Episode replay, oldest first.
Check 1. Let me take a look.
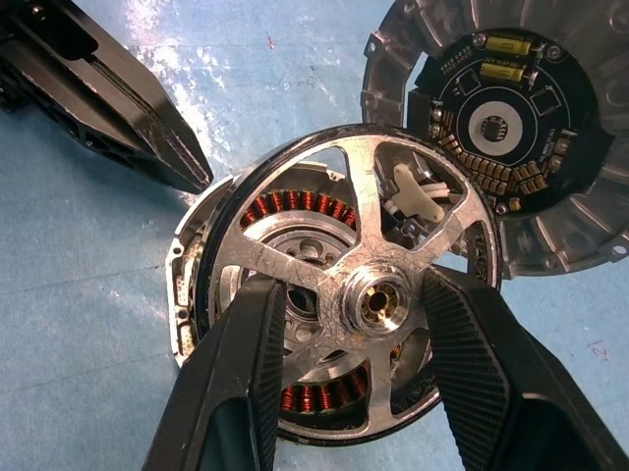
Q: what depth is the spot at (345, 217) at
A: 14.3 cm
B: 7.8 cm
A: A
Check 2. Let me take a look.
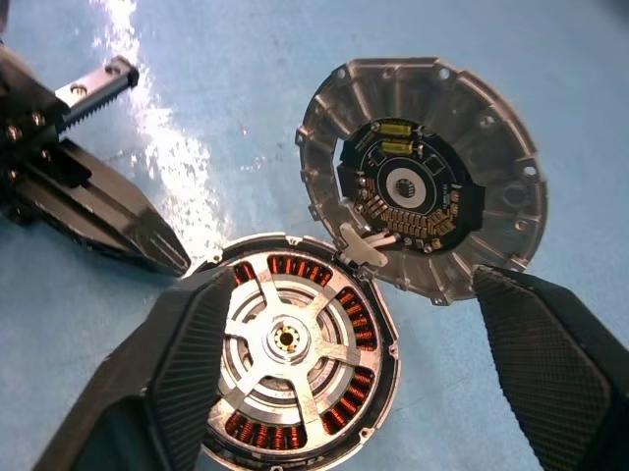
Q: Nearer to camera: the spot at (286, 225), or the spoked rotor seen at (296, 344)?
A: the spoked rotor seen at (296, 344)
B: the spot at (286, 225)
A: A
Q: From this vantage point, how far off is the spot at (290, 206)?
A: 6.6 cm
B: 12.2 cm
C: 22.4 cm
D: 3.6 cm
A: C
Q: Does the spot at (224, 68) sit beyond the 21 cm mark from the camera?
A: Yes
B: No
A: A
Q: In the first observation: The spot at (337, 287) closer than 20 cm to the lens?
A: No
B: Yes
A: B
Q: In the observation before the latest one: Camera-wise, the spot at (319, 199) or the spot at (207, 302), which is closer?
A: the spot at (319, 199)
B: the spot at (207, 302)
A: B
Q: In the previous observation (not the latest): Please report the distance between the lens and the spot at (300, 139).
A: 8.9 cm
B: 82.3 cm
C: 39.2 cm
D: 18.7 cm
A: A
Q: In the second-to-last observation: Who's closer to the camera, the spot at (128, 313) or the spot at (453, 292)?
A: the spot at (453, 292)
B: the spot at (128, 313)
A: A
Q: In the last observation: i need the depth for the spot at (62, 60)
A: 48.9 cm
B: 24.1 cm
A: B
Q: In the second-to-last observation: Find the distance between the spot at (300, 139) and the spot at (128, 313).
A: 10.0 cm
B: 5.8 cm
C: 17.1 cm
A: A
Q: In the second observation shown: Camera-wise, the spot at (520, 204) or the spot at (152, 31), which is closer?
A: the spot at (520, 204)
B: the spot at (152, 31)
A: A
